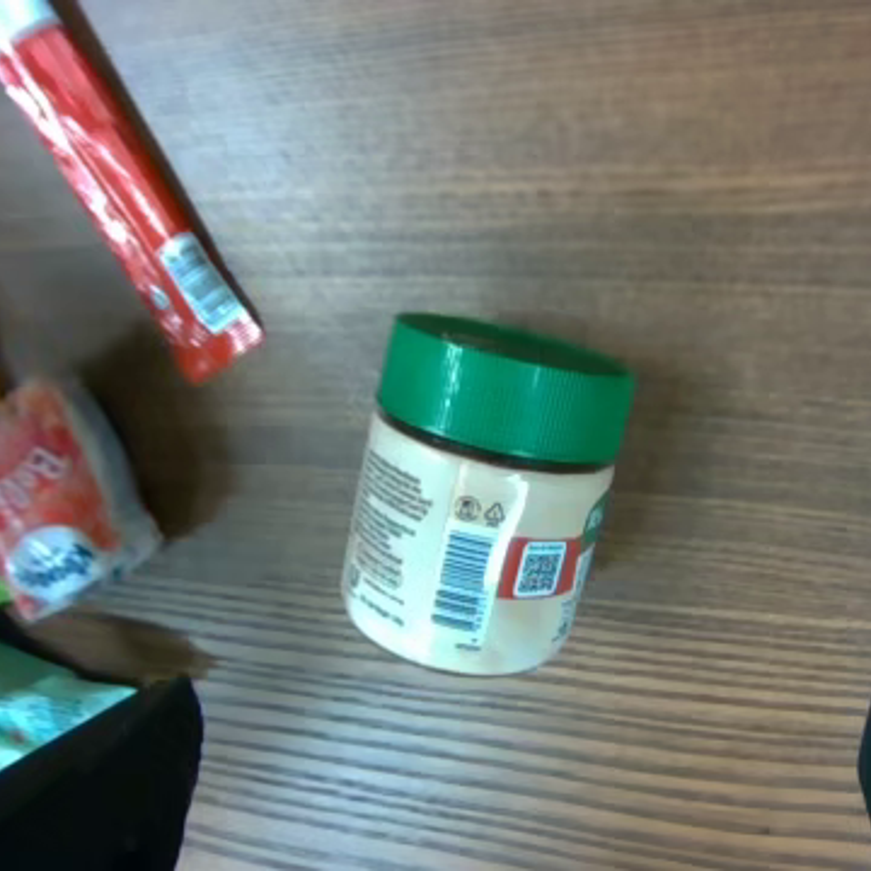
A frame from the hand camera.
Distance from the fingertips to the red stick pack located at x=56, y=88: 10.8 inches.
For the TCP to aim directly at the green cap, the required in-plane correction is 0.4 inches to the left and 0.2 inches up.
The estimated depth of the green cap from the camera is 7.1 inches.
